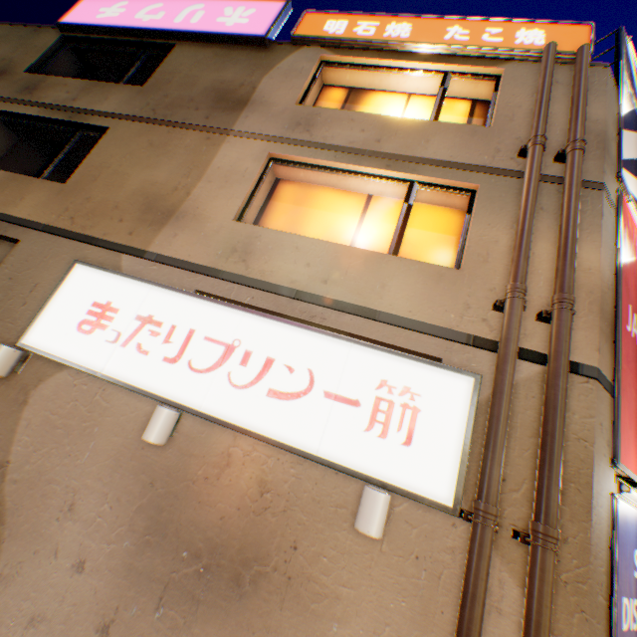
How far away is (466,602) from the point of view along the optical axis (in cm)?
288

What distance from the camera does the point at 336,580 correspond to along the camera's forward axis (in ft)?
10.9

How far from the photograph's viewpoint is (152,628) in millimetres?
3348

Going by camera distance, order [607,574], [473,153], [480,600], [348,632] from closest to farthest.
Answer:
[480,600] < [348,632] < [607,574] < [473,153]

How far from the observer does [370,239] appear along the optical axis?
564 cm

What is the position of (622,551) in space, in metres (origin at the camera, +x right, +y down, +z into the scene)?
(3.41, 2.62, 3.58)

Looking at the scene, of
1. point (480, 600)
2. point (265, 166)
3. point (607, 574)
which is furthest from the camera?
point (265, 166)

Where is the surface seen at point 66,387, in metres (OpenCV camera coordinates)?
(-3.60, 0.99, 4.55)

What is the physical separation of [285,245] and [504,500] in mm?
4350

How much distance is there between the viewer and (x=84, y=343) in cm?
453

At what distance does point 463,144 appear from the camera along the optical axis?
5484 mm

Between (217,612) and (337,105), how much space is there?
8.87m

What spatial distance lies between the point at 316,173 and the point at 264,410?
14.7ft

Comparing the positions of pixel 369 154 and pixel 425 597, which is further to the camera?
pixel 369 154

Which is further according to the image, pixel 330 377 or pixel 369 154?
pixel 369 154

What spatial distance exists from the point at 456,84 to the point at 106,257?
299 inches

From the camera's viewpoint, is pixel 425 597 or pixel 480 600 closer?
pixel 480 600

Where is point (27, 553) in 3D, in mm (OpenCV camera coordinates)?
(-3440, 2782, 3764)

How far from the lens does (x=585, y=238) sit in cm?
453

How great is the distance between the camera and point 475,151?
212 inches

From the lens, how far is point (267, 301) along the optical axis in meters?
4.73

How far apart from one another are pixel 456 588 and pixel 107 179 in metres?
8.25

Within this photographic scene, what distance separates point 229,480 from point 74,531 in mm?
1941
